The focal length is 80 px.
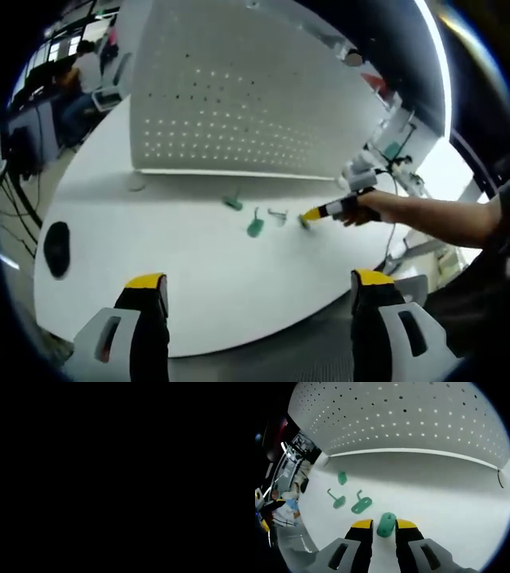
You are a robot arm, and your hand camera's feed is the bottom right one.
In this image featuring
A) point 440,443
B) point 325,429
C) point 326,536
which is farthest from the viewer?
point 325,429

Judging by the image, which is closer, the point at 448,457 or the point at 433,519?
the point at 433,519

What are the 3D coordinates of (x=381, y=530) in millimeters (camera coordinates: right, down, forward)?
(-4, 83, 122)

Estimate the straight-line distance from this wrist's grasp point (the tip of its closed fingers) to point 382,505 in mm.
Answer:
27

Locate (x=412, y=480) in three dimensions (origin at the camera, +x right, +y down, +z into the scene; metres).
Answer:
(0.053, -0.001, 0.152)

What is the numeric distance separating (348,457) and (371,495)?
17.9 cm

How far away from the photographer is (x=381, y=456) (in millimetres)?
209

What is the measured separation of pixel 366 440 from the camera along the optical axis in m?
0.197

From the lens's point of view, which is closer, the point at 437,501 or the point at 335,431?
the point at 437,501

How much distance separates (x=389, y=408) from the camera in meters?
0.103

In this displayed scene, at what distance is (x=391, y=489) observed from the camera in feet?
0.520

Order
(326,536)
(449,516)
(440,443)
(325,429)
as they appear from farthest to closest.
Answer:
(325,429) → (326,536) → (440,443) → (449,516)

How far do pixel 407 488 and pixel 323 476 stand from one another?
329 millimetres

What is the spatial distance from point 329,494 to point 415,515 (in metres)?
0.243

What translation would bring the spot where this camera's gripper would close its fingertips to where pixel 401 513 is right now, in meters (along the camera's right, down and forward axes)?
(0.018, -0.001, 0.004)

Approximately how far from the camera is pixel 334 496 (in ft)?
0.678

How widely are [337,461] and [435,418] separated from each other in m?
0.329

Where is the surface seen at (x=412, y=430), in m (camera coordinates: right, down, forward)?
(0.054, -0.095, 0.132)

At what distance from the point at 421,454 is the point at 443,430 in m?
0.079

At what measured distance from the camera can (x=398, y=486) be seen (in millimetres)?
157

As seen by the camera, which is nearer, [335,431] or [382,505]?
[382,505]

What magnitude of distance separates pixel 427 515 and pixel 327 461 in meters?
0.435

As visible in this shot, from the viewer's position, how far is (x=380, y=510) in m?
0.147

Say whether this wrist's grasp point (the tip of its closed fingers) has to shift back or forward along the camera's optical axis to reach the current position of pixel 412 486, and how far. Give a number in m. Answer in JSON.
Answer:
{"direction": "forward", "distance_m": 0.019}

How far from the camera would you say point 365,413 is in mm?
122

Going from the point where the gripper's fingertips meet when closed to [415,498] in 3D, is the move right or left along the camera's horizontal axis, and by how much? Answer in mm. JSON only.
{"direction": "right", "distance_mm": 43}

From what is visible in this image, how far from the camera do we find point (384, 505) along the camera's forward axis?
0.486ft
